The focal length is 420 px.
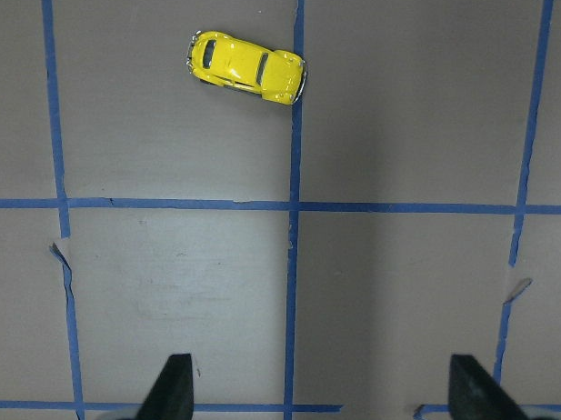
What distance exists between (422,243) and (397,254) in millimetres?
29

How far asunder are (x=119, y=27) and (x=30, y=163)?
0.543ft

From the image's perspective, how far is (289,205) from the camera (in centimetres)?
44.6

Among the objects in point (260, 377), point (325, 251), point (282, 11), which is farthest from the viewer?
point (260, 377)

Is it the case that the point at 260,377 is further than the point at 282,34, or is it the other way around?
the point at 260,377

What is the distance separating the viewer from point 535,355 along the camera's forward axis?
48.1 cm

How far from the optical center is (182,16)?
41.0 centimetres

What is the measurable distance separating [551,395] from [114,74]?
607mm

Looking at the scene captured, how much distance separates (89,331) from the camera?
0.473 meters

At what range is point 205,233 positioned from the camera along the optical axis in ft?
1.480

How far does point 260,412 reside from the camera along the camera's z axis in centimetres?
49.4

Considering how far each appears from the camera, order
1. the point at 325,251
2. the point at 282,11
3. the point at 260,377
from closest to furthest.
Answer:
1. the point at 282,11
2. the point at 325,251
3. the point at 260,377

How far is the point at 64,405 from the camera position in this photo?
49.2 centimetres

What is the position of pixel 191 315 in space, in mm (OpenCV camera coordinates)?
(-99, 117, 470)

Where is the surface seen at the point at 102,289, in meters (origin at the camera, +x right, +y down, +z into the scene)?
(-0.195, 0.087, 0.463)

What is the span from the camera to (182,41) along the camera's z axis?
0.414 m

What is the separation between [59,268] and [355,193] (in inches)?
12.97

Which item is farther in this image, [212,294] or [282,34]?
[212,294]

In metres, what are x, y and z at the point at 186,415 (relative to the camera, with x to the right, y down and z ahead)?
(-0.031, 0.068, 0.139)

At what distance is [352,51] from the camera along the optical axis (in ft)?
1.363

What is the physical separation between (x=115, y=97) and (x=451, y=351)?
18.04 inches

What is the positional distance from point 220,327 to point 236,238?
10.6cm
